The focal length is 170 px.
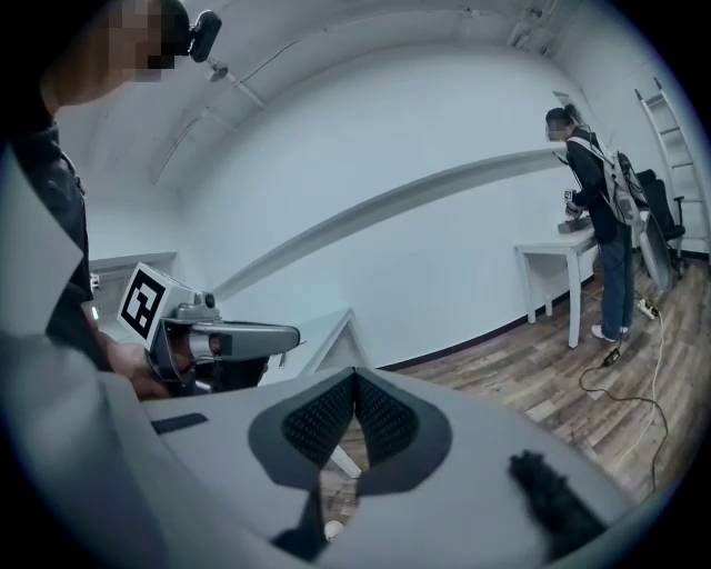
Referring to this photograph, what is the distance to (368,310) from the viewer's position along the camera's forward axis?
1.438 m

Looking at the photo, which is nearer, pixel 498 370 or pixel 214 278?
pixel 498 370

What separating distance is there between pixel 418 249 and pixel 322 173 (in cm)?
96.8

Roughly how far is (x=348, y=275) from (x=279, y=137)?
145.9 centimetres

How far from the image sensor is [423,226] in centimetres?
122.1

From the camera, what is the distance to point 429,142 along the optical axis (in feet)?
3.231

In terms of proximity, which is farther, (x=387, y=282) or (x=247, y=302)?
(x=247, y=302)

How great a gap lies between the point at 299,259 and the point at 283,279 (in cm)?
26.2

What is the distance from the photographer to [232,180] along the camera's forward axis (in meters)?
1.330

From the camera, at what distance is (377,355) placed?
4.953ft

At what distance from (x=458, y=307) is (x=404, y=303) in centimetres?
46.0

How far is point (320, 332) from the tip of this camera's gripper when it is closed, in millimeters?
1009

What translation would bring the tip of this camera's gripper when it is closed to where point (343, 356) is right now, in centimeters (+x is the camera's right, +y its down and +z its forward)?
(-12.3, 62.4, 143.4)

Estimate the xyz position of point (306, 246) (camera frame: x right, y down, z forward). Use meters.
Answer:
(-0.453, -0.350, 1.429)

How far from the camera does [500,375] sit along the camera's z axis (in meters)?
0.894

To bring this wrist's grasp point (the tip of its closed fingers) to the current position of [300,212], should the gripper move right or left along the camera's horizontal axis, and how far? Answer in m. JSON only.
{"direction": "left", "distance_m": 0.454}

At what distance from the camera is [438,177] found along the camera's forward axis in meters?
1.083

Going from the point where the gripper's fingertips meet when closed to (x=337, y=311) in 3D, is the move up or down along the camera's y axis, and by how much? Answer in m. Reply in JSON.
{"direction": "down", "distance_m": 0.178}

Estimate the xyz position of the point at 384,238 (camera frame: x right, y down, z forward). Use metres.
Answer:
(0.219, -0.376, 1.296)

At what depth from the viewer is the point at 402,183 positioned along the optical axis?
1081 millimetres

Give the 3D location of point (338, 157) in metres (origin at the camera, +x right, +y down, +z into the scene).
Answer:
(-0.150, -1.012, 1.131)

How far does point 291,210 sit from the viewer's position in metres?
1.274

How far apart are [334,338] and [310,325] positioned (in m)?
0.447

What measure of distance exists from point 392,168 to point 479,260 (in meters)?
0.988
